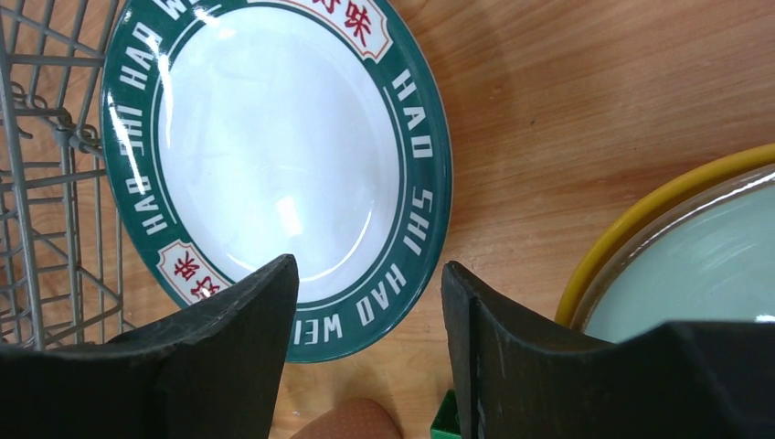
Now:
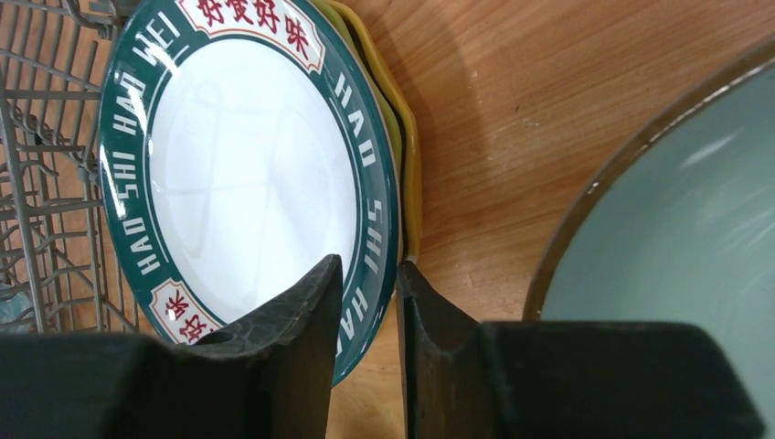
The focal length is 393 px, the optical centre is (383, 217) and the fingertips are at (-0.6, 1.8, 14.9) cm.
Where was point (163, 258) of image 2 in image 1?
[170, 219]
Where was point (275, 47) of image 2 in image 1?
[327, 26]
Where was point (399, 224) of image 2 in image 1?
[449, 215]
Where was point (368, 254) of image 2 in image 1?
[409, 236]
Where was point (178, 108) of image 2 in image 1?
[199, 69]
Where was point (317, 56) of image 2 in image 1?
[379, 46]
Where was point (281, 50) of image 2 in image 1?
[333, 31]
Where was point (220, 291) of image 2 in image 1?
[237, 254]
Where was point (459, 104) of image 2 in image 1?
[480, 111]
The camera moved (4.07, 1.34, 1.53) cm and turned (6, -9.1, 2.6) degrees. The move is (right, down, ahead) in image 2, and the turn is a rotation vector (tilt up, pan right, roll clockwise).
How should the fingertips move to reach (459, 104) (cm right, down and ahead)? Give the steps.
In image 1: (480, 111)
Lens distortion: small
Corrected for the turn = (480, 111) rotated by (-6, 9.1, -2.6) degrees = (542, 144)
Shift in x = 542 − 459 = 83 px
Pixels from centre = 542 − 383 = 159 px
Depth = (focal length × move right − pixels from centre × move ahead) ÷ shift = (393 × 4.07 − 159 × 1.53) ÷ 83 = (1599.51 − 243.27) ÷ 83 = 1356.24 ÷ 83 = 16.3 cm
Right of the camera = (x − centre x) × depth ÷ focal length = (459 − 383) × 16.3 ÷ 393 = 3.2 cm
Down from the camera = (y − centre y) × depth ÷ focal length = (104 − 217) × 16.3 ÷ 393 = -4.7 cm
Offset = (right, down, depth) − fingertips = (3.2, -4.7, 16.3) − (-0.6, 1.8, 14.9) = (3.8, -6.5, 1.4) cm
Between the fingers? no
